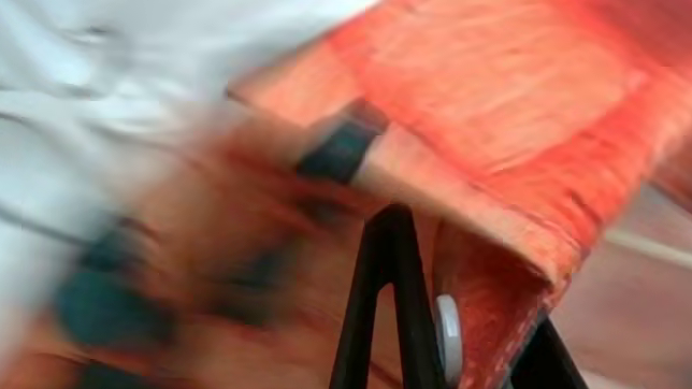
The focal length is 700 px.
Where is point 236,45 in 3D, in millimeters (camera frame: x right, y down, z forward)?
(-125, -169, 820)

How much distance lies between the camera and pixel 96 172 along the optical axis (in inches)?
29.74

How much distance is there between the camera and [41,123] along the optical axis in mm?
757

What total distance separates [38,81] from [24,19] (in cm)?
6.5

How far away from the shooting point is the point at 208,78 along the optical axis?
2.703ft

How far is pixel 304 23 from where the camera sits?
84.1 centimetres

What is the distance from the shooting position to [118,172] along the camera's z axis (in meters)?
0.765

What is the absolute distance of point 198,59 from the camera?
814 mm

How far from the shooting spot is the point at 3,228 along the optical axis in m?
0.716

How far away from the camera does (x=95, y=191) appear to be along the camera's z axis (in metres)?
0.782

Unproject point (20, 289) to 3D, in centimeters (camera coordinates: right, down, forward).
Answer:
(-31.6, 9.3, 67.7)

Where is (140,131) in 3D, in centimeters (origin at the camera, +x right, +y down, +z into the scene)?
(-23.5, -7.1, 81.3)

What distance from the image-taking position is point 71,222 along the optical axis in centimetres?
74.7
